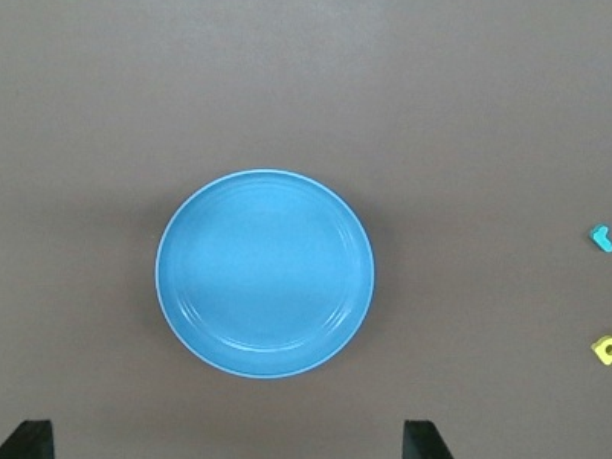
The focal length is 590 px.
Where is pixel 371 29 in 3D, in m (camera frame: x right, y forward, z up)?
(0.057, 0.514, 0.174)

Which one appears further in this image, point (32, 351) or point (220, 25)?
point (32, 351)

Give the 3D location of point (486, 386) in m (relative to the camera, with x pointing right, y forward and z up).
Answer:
(0.177, 0.602, -0.155)

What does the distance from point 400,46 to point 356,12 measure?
0.049 meters

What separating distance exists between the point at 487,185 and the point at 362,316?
0.167 m

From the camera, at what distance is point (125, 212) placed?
53.8 cm

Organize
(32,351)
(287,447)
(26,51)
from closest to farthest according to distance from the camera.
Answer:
(26,51)
(32,351)
(287,447)

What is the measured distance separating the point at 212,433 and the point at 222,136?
298 mm

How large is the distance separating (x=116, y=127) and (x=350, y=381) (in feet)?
1.085

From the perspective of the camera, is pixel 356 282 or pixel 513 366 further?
pixel 513 366

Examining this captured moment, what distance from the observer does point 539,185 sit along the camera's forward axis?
55.7 cm

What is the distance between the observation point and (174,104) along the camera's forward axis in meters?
0.518

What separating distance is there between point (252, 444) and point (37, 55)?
42.5 cm

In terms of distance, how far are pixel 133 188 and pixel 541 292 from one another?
398 millimetres

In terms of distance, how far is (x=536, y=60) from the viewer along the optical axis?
530 mm

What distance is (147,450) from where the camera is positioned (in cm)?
59.7

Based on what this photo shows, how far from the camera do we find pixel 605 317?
592 mm

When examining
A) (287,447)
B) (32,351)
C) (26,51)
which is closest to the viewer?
(26,51)

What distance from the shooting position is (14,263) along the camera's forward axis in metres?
0.543

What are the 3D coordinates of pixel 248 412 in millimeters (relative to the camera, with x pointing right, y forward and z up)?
(-59, 593, -183)

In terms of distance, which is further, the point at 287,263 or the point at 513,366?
the point at 513,366

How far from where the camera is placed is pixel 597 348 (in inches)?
23.47

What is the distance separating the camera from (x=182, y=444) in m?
0.598
